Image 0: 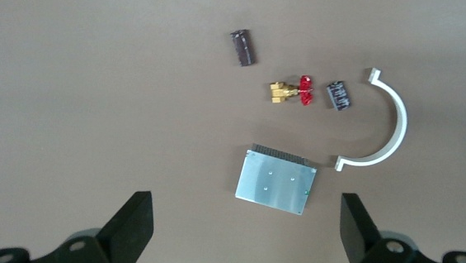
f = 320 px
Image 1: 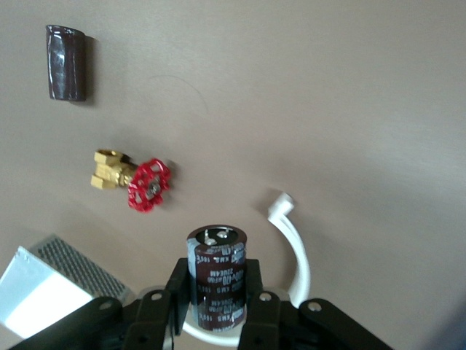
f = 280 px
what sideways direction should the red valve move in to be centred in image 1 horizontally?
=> Right
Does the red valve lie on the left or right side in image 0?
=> Right
